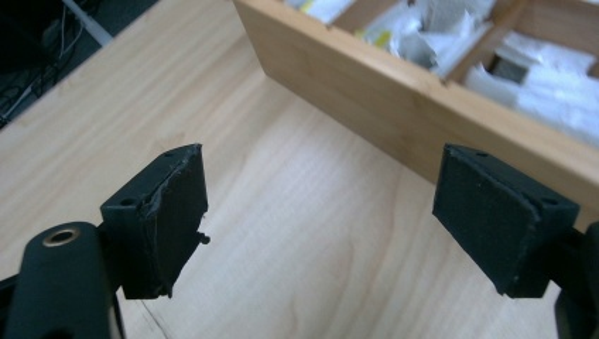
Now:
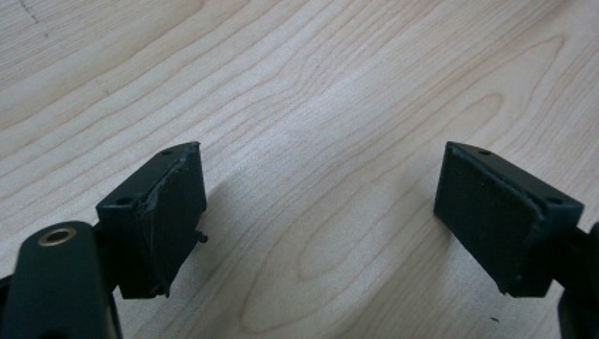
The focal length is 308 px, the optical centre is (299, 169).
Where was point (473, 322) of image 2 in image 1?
out of view
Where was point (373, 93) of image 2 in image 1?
out of view
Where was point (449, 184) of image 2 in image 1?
on the gripper
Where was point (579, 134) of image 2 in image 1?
out of view
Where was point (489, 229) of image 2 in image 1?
on the gripper
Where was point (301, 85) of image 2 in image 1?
out of view
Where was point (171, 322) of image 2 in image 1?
out of view
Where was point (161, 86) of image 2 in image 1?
out of view
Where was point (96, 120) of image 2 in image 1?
out of view
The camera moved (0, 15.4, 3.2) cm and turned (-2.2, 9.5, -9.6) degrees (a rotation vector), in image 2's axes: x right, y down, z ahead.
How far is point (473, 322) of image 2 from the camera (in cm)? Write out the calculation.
In image 1: out of view, so can't triangulate
Depth by eye ≈ 8.7 cm
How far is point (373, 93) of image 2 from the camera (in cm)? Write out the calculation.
In image 1: out of view, so can't triangulate
Depth by eye ≈ 12.0 cm
